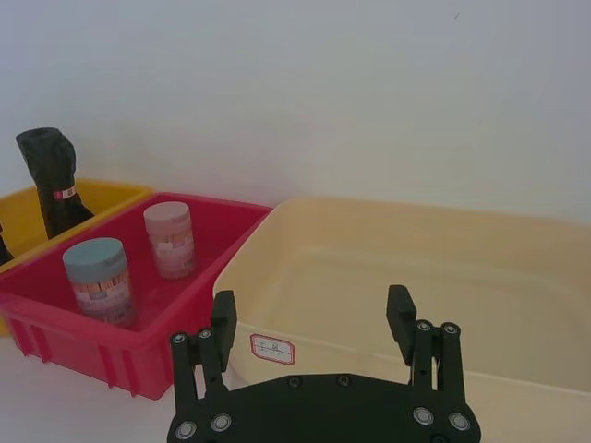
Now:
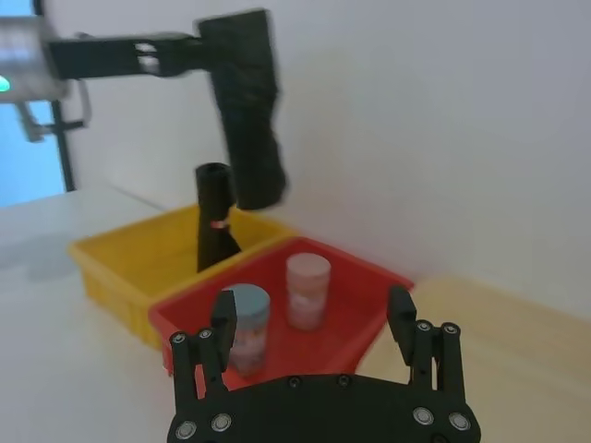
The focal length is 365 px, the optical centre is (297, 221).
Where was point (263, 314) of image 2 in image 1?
[117, 261]
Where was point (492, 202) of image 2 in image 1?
[323, 118]
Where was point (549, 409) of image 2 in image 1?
[398, 283]
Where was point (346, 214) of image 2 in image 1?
[201, 160]
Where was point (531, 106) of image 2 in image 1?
[333, 21]
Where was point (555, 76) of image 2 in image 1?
out of view
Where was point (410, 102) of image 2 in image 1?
[232, 34]
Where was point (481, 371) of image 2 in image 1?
[344, 270]
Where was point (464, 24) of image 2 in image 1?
out of view
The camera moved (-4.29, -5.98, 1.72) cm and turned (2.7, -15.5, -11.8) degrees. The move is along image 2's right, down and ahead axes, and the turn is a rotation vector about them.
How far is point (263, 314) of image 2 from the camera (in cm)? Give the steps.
Match in image 1: (117, 261)
Lens distortion: small
Without the rotation = (117, 261) rotated by (-2.7, 15.5, 11.8) degrees = (221, 249)
Shift in y = 249 − 314 = -65 px
Pixels from centre = 249 − 221 = 28 px
Depth = (focal length × move down − pixels from centre × move ahead) ÷ shift = (365 × (-5.98) − 28 × 1.72) ÷ (-65) = (-2182.7 − 48.16) ÷ (-65) = -2230.86 ÷ (-65) = 34.3 cm
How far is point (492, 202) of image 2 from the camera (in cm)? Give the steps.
Match in image 1: (323, 118)
Lens distortion: small
Without the rotation = (323, 118) rotated by (-2.7, 15.5, 11.8) degrees = (446, 149)
Shift in y = 149 − 202 = -53 px
Pixels from centre = 149 − 221 = -72 px
Depth = (focal length × move down − pixels from centre × move ahead) ÷ shift = (365 × (-5.98) − (-72) × 1.72) ÷ (-53) = (-2182.7 − (-123.84)) ÷ (-53) = -2058.86 ÷ (-53) = 38.8 cm
